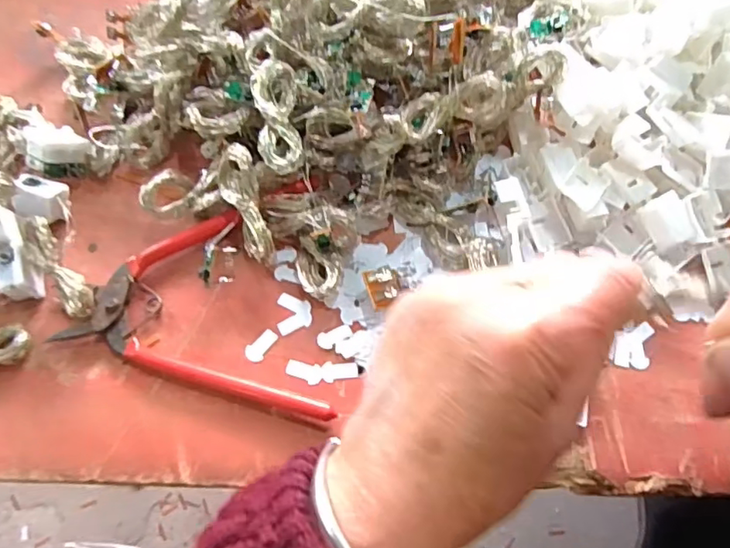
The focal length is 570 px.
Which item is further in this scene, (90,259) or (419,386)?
(90,259)

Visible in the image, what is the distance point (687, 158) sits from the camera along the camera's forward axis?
0.304 m

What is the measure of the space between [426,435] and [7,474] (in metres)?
0.204

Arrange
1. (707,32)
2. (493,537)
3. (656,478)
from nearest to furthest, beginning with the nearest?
(656,478) → (707,32) → (493,537)

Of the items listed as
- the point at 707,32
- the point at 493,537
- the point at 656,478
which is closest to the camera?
the point at 656,478

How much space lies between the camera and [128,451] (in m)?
0.261

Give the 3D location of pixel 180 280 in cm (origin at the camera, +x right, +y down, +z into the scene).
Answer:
(-9.7, 0.3, 29.8)

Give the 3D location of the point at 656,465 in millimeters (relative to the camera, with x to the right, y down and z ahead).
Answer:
(132, 87, 254)

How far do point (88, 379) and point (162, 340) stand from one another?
38 mm

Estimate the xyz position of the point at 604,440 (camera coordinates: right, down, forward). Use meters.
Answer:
(0.110, 0.076, 0.259)

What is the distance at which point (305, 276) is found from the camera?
289mm

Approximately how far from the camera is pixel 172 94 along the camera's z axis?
0.312m

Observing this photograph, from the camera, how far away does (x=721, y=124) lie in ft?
0.977

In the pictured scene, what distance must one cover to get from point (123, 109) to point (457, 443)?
284 millimetres

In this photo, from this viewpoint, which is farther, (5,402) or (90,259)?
(90,259)

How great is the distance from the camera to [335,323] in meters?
0.285

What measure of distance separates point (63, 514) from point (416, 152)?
741 millimetres

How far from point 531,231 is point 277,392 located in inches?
6.11

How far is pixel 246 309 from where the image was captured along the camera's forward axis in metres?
0.288

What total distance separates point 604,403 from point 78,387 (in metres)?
0.252

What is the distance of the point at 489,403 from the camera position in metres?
0.158

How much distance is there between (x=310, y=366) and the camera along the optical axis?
27.6 cm

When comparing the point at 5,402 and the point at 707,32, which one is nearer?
the point at 5,402
